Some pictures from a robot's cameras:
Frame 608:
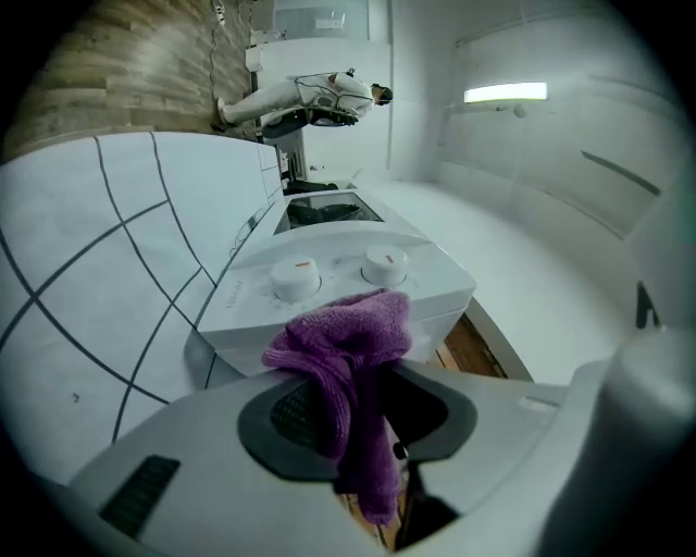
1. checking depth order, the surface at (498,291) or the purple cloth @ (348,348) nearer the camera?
The purple cloth @ (348,348).
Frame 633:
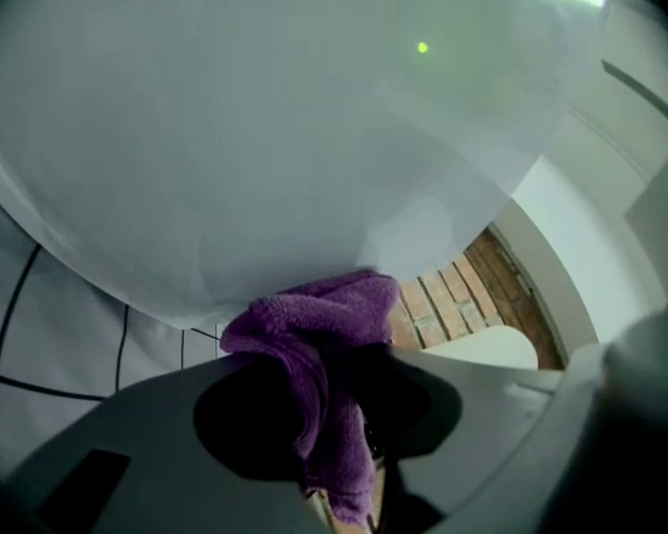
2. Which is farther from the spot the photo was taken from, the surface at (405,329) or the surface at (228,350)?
The surface at (405,329).
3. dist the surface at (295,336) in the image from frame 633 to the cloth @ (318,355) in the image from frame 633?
0.6 in.
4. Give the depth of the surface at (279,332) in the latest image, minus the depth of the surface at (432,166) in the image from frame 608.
-97.9 in.
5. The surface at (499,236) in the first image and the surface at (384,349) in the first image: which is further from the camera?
The surface at (499,236) in the first image.
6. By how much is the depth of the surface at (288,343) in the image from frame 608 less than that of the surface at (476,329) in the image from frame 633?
9.6 in.
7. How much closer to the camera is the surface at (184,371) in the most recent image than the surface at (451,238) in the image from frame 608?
34.9 in.
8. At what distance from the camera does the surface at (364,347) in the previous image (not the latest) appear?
3.7 in.
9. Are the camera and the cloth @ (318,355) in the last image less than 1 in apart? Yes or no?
No.
